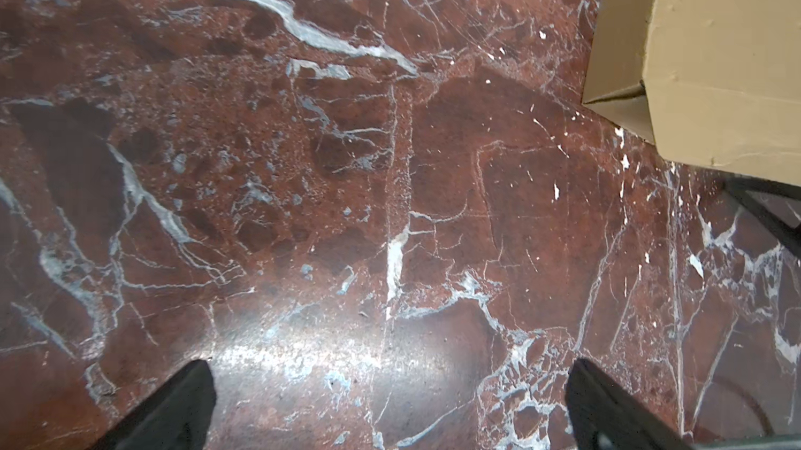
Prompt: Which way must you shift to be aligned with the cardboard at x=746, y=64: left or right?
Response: Right

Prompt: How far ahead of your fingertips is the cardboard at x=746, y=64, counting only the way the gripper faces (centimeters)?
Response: 16 cm

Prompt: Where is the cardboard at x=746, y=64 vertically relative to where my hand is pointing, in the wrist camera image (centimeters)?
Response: Up by 5 cm

